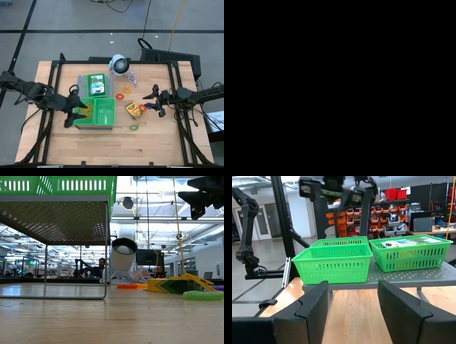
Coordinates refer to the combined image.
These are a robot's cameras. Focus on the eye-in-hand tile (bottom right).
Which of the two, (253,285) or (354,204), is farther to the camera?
(253,285)

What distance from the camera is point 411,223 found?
209.6cm

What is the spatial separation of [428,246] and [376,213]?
6.536 feet

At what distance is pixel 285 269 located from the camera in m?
0.70

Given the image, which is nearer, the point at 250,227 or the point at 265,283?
the point at 250,227

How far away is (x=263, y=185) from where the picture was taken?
4.39 m

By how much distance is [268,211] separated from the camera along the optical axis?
462.2 cm

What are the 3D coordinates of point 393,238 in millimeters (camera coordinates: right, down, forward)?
(131, -56, 401)

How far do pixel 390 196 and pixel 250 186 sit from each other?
4376mm

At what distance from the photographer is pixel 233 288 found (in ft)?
8.33

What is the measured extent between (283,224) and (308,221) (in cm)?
425.2

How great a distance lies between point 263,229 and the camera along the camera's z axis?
188.64 inches

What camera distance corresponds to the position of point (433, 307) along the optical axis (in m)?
0.07

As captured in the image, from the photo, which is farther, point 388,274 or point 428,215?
point 428,215

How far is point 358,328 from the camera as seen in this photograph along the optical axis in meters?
0.39

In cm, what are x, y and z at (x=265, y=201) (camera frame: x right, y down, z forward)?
(-243.6, -181.0, 453.7)

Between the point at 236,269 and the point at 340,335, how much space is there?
4127 mm
